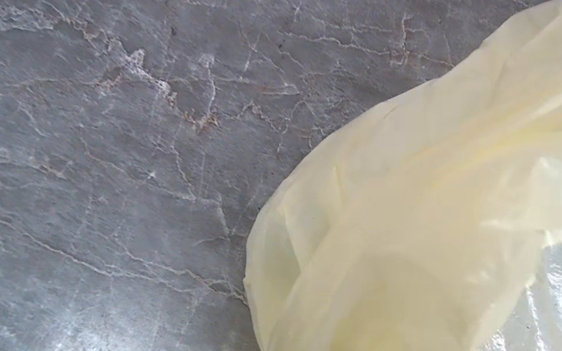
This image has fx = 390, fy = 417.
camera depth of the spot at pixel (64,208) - 151 millimetres
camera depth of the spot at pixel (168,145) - 156 millimetres
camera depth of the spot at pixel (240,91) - 160 millimetres
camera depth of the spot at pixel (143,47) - 157 millimetres
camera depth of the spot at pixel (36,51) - 153 millimetres
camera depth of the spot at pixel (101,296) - 150 millimetres
